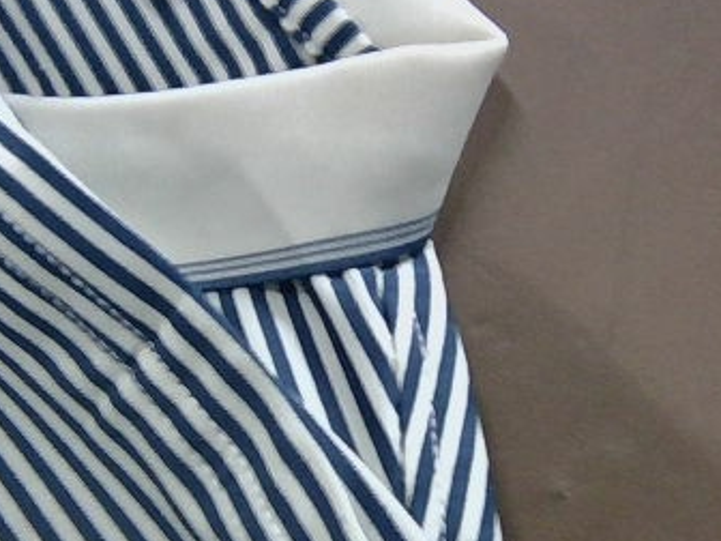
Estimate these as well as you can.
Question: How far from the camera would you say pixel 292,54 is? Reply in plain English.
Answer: The depth is 20.5 cm.

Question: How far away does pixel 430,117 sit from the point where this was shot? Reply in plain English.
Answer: Depth: 19.8 cm.

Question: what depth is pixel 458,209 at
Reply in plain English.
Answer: The camera is 20.4 cm from pixel 458,209.

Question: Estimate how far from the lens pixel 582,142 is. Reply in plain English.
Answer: Estimated at 20.3 cm.

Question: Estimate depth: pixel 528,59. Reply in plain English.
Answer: Around 20.7 cm.

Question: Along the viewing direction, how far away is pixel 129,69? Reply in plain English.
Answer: It's roughly 21.2 cm from the lens.

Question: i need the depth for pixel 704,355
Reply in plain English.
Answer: 19.4 cm.

